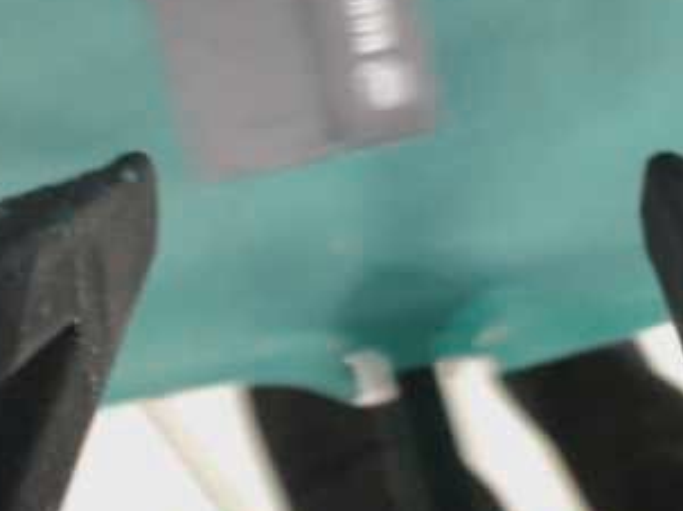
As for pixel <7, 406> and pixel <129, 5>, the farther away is pixel <129, 5>.
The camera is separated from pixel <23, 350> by 5.2 inches.
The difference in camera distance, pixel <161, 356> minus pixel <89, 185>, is 11.0 inches.
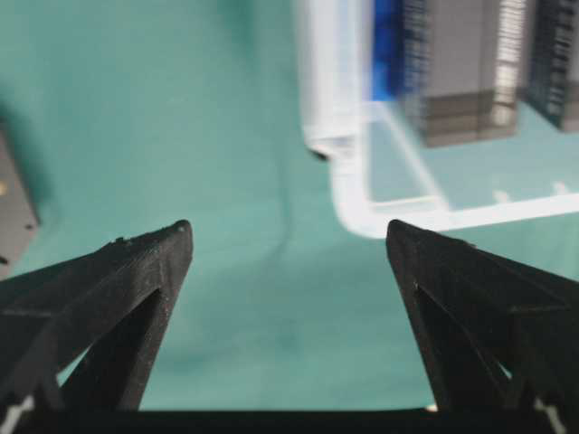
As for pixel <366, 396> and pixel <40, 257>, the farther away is pixel <366, 396>.
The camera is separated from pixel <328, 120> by 10.2 inches.
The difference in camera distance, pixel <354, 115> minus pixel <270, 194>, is -7.6 inches.
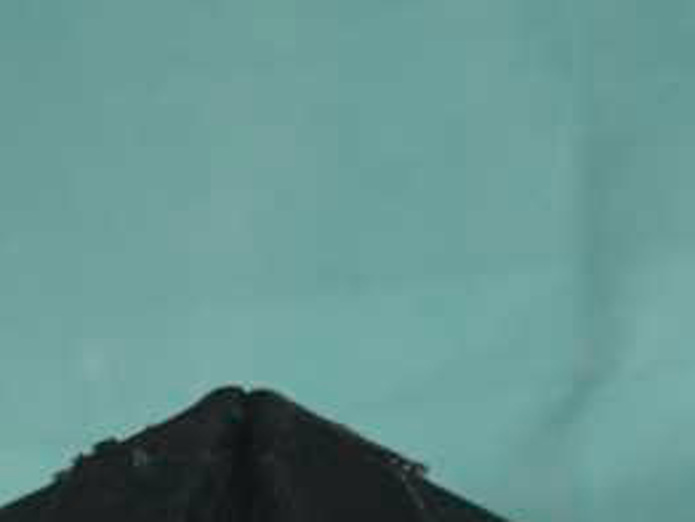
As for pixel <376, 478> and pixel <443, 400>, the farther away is pixel <443, 400>.
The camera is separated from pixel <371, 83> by 16.9 inches.
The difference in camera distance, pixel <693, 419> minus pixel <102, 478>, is 14.1 inches.
